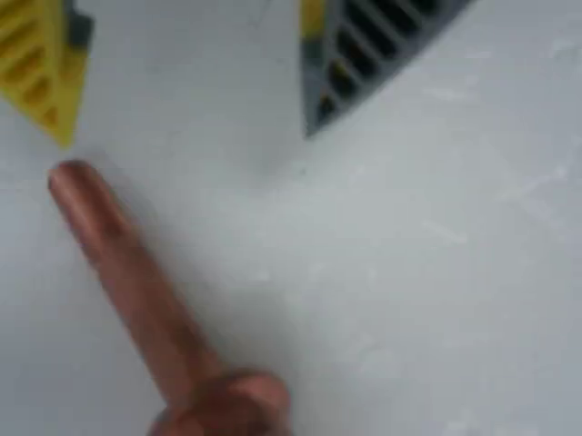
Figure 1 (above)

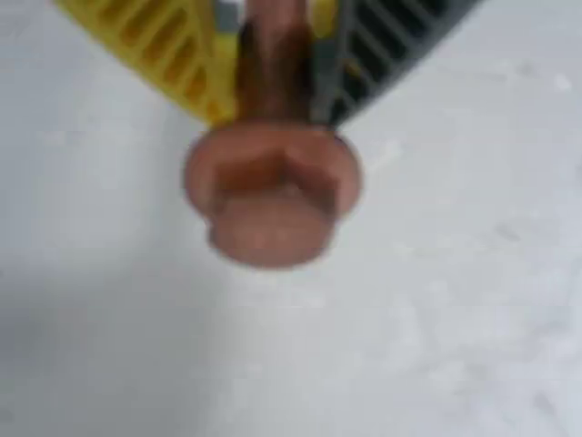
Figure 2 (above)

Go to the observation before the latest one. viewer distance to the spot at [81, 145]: 141 mm.
